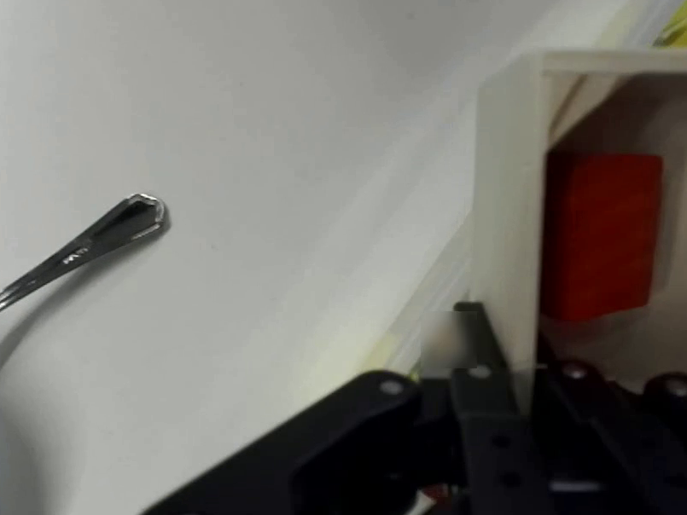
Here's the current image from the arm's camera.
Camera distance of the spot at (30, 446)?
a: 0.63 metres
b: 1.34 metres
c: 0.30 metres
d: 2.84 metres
c
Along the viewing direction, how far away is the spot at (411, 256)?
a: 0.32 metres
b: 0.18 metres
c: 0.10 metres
a
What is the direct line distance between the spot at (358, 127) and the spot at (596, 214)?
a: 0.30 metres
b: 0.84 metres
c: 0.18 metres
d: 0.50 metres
c
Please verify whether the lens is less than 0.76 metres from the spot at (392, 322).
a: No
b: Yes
b
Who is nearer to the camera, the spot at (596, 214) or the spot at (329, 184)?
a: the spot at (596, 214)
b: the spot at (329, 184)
a
